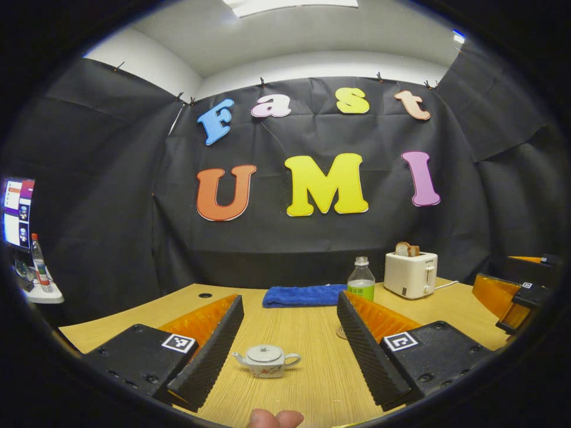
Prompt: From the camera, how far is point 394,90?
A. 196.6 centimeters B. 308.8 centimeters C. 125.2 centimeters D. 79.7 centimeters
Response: D

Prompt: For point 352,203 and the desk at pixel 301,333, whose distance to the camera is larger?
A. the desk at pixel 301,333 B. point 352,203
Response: B

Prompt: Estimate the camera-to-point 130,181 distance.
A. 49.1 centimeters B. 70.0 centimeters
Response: B

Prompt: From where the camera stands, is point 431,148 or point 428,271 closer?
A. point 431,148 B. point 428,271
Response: B

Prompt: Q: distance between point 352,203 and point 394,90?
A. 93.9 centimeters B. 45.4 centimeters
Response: A

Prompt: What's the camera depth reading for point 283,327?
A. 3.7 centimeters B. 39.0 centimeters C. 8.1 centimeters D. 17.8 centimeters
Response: B

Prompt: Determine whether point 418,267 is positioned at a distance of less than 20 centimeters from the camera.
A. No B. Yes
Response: A

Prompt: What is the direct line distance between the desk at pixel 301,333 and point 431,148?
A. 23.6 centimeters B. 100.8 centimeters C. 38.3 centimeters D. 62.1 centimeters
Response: B

